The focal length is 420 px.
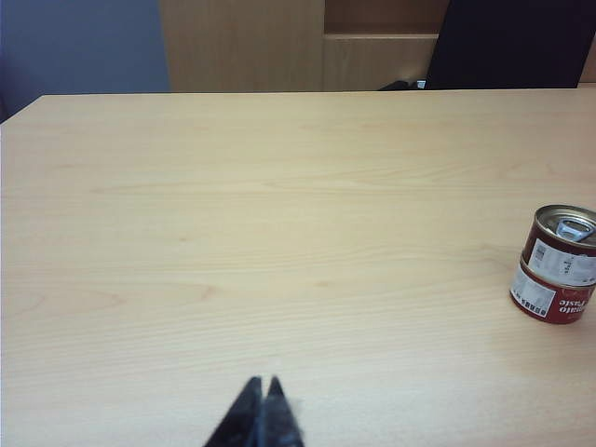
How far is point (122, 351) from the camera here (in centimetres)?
29.2

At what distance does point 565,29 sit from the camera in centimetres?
119.0

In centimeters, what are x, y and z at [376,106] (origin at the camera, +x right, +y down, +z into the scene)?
(13.6, -22.7, 81.3)

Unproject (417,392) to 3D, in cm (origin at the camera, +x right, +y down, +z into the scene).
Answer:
(7.0, 10.6, 26.7)

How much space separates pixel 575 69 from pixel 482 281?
3.846ft

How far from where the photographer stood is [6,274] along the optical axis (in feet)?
1.188

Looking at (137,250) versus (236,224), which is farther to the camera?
(236,224)

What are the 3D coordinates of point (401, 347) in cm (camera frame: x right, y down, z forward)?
(6.7, 8.7, 29.8)

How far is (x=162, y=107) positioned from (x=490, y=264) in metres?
0.642

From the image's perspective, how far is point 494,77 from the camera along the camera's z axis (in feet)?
4.326

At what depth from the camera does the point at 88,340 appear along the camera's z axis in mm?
301

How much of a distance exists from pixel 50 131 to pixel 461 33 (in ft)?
3.941

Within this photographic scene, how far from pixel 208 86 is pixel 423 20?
0.881m

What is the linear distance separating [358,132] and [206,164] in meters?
0.257

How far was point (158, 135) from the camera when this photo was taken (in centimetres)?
65.7

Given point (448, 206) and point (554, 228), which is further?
point (448, 206)

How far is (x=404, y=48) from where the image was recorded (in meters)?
1.510

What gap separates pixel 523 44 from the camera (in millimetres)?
1246

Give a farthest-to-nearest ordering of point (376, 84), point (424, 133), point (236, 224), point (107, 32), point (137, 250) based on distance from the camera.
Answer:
point (107, 32)
point (376, 84)
point (424, 133)
point (236, 224)
point (137, 250)

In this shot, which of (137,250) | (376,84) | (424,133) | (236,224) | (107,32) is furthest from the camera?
(107,32)

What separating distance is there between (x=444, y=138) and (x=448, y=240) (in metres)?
0.303

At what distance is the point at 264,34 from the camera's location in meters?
1.452

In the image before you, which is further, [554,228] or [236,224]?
[236,224]
